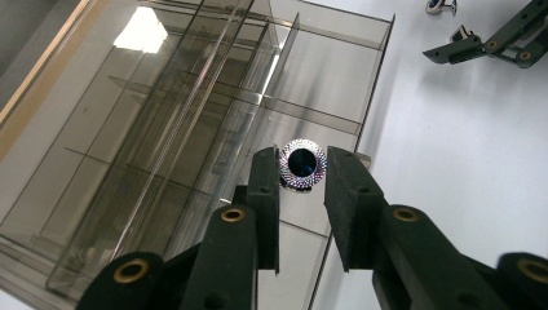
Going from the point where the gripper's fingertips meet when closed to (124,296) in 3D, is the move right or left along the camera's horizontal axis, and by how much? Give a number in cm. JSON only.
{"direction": "left", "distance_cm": 3.7}

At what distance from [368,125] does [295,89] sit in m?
0.08

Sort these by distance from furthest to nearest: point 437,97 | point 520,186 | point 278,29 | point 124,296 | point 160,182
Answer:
point 278,29, point 437,97, point 520,186, point 160,182, point 124,296

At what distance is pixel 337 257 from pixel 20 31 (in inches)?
67.84

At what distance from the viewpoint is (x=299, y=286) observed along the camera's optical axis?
221 mm

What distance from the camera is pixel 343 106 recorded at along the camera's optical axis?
266mm

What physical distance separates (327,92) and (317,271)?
16.3 cm

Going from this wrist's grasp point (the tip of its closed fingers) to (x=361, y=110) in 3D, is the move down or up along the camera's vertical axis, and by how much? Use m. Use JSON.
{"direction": "up", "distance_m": 0.049}

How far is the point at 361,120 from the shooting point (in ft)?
0.85

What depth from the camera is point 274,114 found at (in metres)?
0.27

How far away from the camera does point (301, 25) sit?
305 mm

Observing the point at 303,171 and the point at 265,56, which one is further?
the point at 265,56

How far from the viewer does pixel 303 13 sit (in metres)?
0.31

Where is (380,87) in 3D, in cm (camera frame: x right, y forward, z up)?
(10.1, 26.7, 6.5)

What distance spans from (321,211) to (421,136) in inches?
4.37

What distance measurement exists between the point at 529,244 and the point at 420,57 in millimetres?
180

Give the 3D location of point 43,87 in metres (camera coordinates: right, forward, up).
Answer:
(-0.275, 0.331, 0.081)

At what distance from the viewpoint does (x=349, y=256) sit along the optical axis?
0.08 metres

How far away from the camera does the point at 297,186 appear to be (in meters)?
0.10

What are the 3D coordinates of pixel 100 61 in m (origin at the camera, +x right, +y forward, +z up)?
(-0.206, 0.330, 0.111)

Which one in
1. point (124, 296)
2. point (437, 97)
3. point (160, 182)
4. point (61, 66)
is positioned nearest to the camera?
point (124, 296)

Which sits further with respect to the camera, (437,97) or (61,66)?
(61,66)

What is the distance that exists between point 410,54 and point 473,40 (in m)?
0.06

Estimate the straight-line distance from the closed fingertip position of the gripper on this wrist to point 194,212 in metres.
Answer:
0.11

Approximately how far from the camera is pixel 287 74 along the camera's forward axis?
287mm

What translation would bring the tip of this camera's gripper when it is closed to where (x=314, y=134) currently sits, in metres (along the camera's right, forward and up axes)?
(0.028, 0.148, 0.026)

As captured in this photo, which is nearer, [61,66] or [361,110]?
[361,110]
